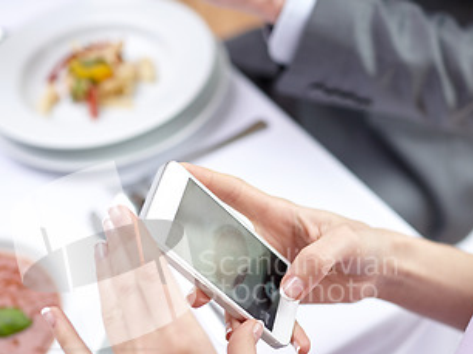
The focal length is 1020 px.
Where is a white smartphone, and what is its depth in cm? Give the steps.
Position in the image: (218, 252)
Opposite edges: (155, 178), (291, 336)
Size in the image = √((291 - 155)² + (336 - 178)²) = 208 px
Physical size ≈ 12.6 cm
Depth = focal length × physical size / size in the image = 1020 × 12.6 / 208 = 61.8 cm
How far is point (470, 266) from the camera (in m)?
0.730
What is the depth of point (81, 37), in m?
0.943
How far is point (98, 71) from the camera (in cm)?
87.4
